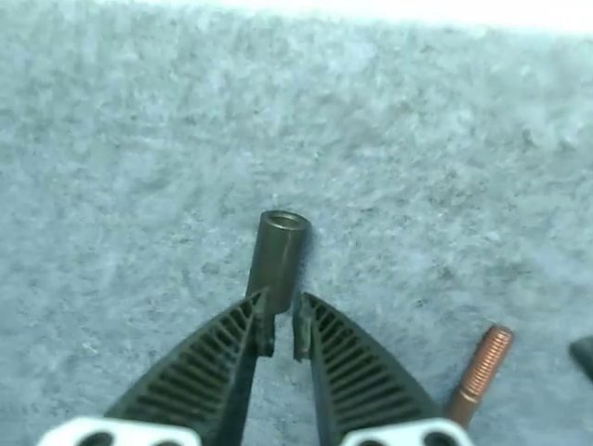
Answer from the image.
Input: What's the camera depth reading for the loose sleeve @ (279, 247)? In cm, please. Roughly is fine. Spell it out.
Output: Fourteen centimetres.
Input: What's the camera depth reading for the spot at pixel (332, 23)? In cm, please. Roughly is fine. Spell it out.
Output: Thirteen centimetres.
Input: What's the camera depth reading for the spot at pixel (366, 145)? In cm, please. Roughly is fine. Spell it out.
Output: Fourteen centimetres.
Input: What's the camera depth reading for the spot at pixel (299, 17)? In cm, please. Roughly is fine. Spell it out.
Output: Thirteen centimetres.
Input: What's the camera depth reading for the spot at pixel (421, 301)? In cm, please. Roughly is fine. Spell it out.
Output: Sixteen centimetres.
